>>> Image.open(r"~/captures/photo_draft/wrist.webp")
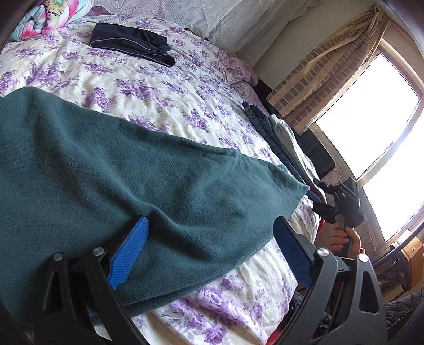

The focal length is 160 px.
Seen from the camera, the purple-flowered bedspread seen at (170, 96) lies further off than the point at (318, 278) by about 21 cm.
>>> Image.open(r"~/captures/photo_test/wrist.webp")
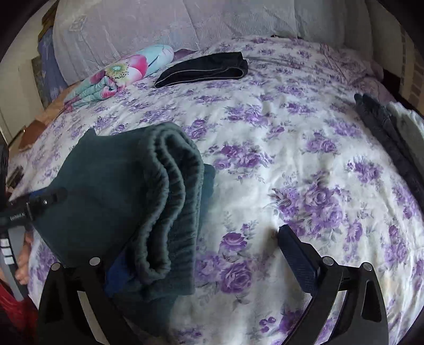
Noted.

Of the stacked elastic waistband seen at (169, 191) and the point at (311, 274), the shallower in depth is the point at (311, 274).
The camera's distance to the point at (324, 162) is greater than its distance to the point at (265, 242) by 4 cm.
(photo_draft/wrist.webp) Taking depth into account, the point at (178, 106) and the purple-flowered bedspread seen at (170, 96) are 3 cm apart.
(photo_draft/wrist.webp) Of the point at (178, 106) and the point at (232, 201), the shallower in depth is the point at (232, 201).
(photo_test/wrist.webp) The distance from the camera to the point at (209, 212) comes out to 12 cm.
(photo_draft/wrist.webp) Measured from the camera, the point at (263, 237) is 16 cm away.
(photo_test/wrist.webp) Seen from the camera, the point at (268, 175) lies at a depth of 14 cm.
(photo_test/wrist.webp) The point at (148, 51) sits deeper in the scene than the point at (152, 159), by 39 cm.
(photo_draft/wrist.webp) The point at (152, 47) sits 32 cm from the camera.
